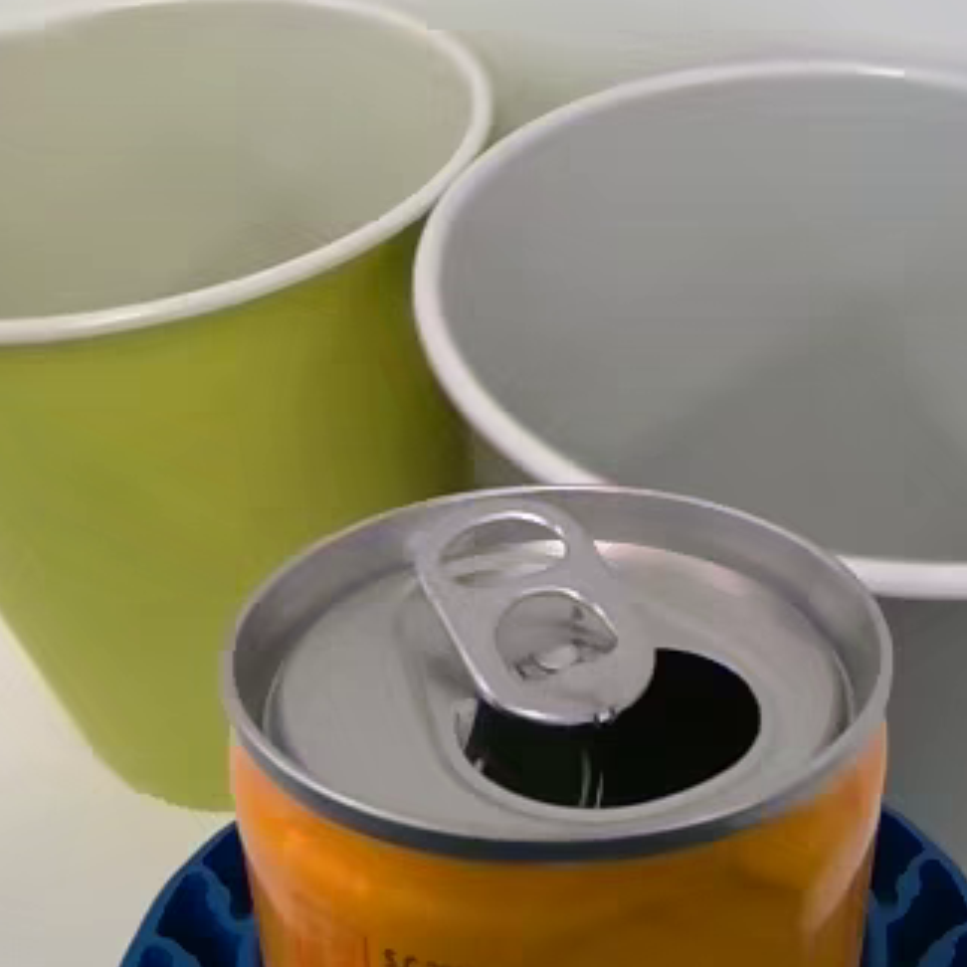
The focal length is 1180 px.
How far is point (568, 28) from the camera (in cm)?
38.1
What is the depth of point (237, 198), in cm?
43.3
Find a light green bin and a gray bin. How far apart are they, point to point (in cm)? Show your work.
Light green bin: pixel (138, 350), depth ≈ 26.0 cm
Gray bin: pixel (855, 383), depth ≈ 40.2 cm
Difference in the image plane ≈ 19.4 cm
Depth difference = 40.2 − 26.0 = 14.2 cm
Distance = √(difference in the image plane² + depth difference²) = √(19.4² + 14.2²) = 24.0 cm
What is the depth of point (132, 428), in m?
0.279
